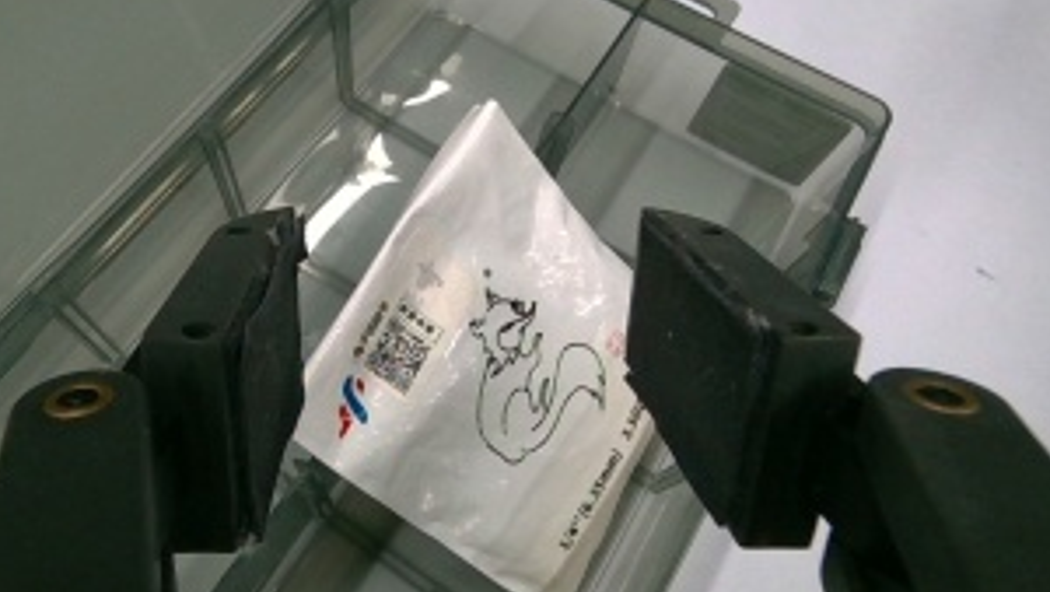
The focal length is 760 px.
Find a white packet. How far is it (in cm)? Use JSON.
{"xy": [474, 418], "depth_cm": 15.3}
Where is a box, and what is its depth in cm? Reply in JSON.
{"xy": [176, 40], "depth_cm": 22.5}
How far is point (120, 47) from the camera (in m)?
0.223
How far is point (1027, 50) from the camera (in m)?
0.245
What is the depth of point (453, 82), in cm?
22.6
